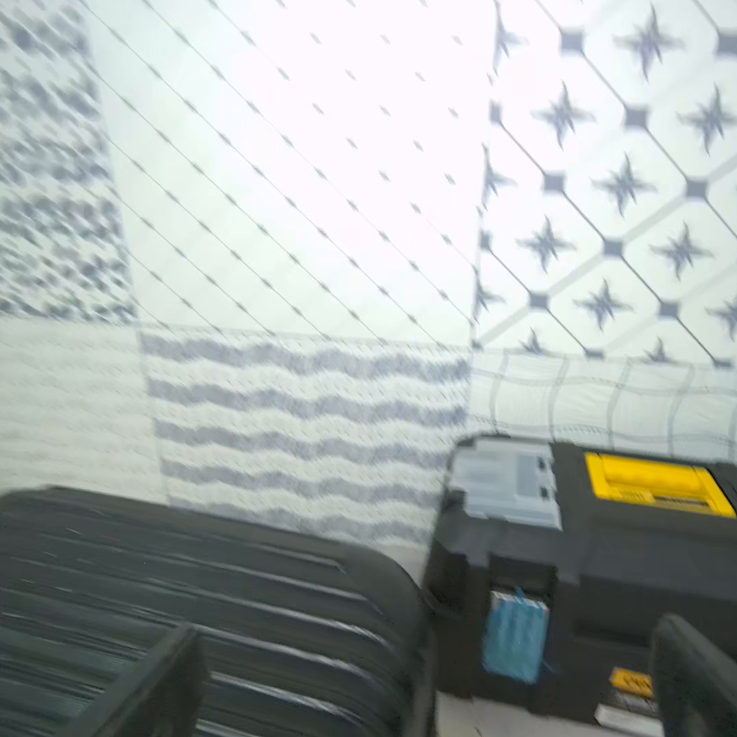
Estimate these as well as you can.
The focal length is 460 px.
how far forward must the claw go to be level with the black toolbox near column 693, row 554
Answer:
About 0.196 metres
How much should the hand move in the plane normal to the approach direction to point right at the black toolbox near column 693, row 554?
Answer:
Right by 0.204 metres / down by 0.169 metres
